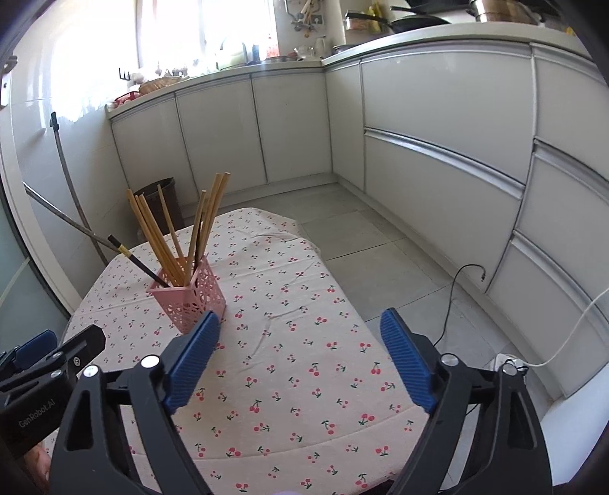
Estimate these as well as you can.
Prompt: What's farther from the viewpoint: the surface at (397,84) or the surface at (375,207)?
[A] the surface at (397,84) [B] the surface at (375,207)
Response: B

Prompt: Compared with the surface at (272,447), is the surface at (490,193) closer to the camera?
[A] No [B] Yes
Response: A

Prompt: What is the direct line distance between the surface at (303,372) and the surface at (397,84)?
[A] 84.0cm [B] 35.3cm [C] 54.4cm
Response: A

